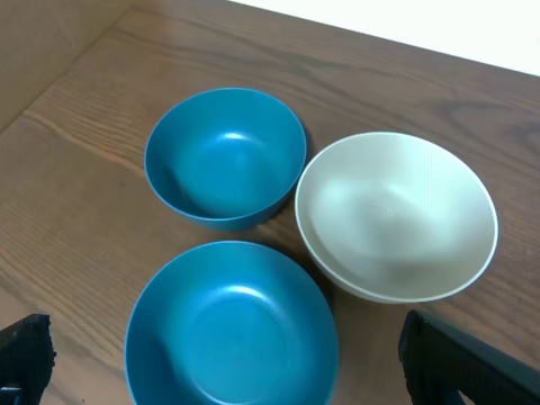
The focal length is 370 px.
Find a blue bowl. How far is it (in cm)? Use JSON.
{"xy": [232, 343], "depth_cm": 33.9}
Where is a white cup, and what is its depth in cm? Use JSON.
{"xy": [397, 219], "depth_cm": 38.3}
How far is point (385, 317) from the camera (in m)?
0.339
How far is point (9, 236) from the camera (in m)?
0.433
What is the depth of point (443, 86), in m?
0.463
